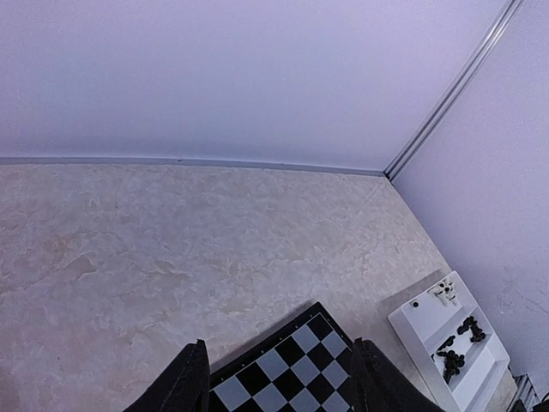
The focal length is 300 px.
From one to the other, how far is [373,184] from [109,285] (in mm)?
670

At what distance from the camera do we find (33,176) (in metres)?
0.363

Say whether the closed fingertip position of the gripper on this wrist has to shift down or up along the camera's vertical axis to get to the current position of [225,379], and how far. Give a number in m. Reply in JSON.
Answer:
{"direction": "down", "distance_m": 0.140}

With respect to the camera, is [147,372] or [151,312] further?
[151,312]

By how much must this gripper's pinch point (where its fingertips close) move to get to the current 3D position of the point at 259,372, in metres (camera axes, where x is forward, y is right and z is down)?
(0.221, -0.020, 0.142)

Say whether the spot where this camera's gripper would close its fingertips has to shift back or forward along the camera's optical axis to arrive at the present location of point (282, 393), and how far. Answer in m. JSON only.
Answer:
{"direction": "forward", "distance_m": 0.212}

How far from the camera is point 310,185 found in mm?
649

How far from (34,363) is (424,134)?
0.968 m

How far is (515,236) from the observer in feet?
1.944

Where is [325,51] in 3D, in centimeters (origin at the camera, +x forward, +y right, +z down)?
(49.3, 9.0, -28.0)

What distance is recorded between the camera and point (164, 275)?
368mm

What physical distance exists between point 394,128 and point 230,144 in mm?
447

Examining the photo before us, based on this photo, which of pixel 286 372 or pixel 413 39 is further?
pixel 413 39

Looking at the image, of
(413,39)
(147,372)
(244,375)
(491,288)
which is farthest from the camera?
(491,288)

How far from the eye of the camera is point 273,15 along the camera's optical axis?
40.4 cm

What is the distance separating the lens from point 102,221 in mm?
376

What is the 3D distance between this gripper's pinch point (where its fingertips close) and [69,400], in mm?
283

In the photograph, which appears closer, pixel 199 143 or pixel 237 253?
pixel 237 253

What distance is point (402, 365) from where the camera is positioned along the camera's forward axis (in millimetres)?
418

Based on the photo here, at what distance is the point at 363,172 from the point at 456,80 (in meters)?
0.385

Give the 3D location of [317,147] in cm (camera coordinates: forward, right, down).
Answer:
(69.9, 9.9, -13.9)

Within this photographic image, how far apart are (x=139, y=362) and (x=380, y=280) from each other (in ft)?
1.420

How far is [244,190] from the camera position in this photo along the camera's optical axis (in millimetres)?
547

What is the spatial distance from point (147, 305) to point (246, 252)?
17.3cm

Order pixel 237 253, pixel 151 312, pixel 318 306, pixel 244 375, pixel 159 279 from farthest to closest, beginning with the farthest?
pixel 237 253
pixel 318 306
pixel 159 279
pixel 151 312
pixel 244 375

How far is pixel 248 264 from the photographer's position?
43.9 cm

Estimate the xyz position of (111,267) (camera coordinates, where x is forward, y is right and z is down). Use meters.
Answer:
(0.341, -0.207, 0.077)
